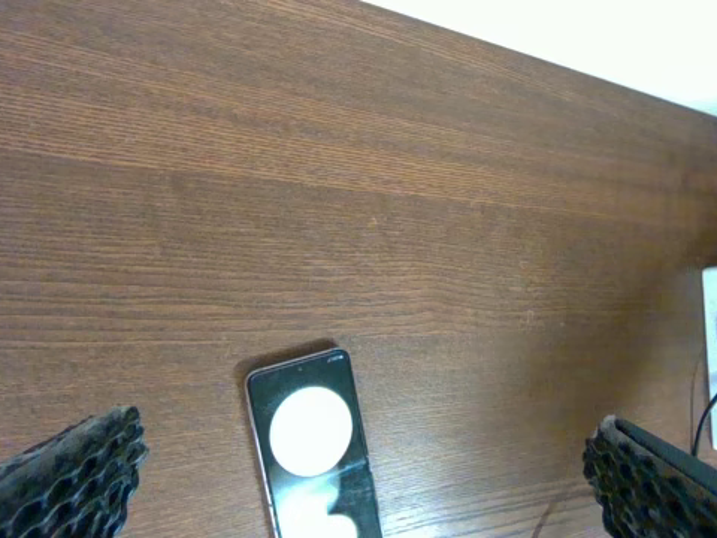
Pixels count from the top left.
Q: Estimate the depth separation of the spot at pixel (350,154) relative to the spot at pixel (103,375).
A: 8.1 cm
Q: Estimate the depth separation of the spot at pixel (371,271) relative to the spot at pixel (18,296).
A: 9.3 cm
Q: Estimate the depth separation of the spot at pixel (590,199) relative to the spot at pixel (429,141).
A: 8.0 cm
